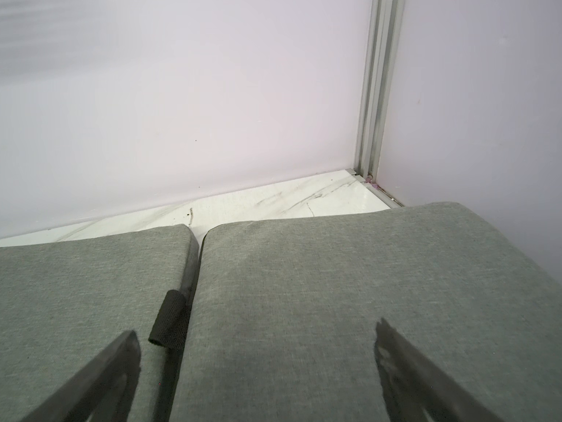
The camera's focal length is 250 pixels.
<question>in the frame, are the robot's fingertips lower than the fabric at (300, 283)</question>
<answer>yes</answer>
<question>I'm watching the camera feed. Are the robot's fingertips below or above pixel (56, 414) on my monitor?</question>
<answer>above</answer>
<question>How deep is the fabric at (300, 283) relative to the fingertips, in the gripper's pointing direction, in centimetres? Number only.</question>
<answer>10.2</answer>
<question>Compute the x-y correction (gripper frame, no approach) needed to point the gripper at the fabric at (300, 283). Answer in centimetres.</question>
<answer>right: 3.9; down: 6.6</answer>
